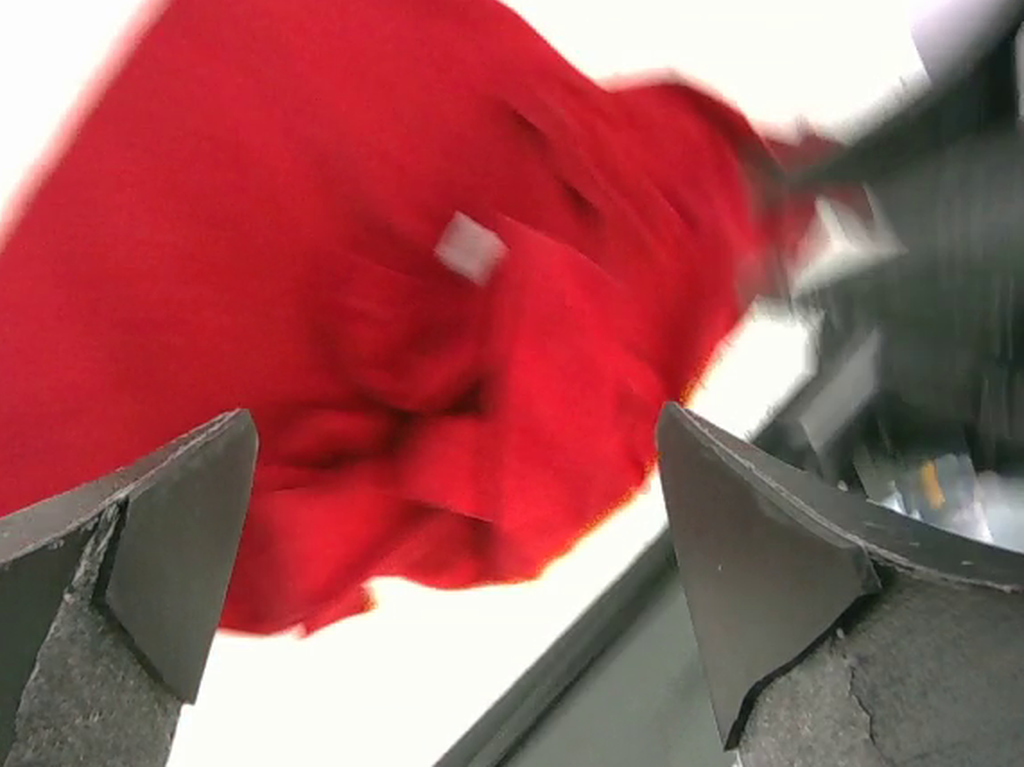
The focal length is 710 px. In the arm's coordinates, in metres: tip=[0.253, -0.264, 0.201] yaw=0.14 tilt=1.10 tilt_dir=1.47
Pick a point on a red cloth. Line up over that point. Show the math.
Red cloth: pixel (225, 242)
Going straight down, the gripper lands at: (296, 444)
Error right in the image ~ -0.033 m
Error up in the image ~ 0.090 m
Image right, in the arm's axes = (cos(yaw), sin(yaw)) = (cos(0.14), sin(0.14)) = (0.990, 0.140)
Image up, in the arm's axes = (-sin(yaw), cos(yaw)) = (-0.140, 0.990)
Move = error right * image right + error up * image up = -0.033 * (0.990, 0.140) + 0.090 * (-0.140, 0.990) = (-0.045, 0.084) m
New position = tip + move = (0.253, -0.264) + (-0.045, 0.084) = (0.208, -0.180) m
Distance to move = sqrt((-0.045)**2 + 0.084**2) = 0.095 m
Lined up before the move (within 0.02 m)? 0.095 >= 0.02, so no
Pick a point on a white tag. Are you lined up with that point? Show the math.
White tag: pixel (472, 248)
Going straight down, the gripper lands at: (296, 444)
Error right in the image ~ 0.091 m
Error up in the image ~ 0.102 m
Image right, in the arm's axes = (cos(yaw), sin(yaw)) = (cos(0.14), sin(0.14)) = (0.990, 0.140)
Image up, in the arm's axes = (-sin(yaw), cos(yaw)) = (-0.140, 0.990)
Move = error right * image right + error up * image up = 0.091 * (0.990, 0.140) + 0.102 * (-0.140, 0.990) = (0.076, 0.114) m
New position = tip + move = (0.253, -0.264) + (0.076, 0.114) = (0.329, -0.150) m
Distance to move = sqrt(0.076**2 + 0.114**2) = 0.137 m
Lined up (within 0.02 m)? 0.137 >= 0.02, so no
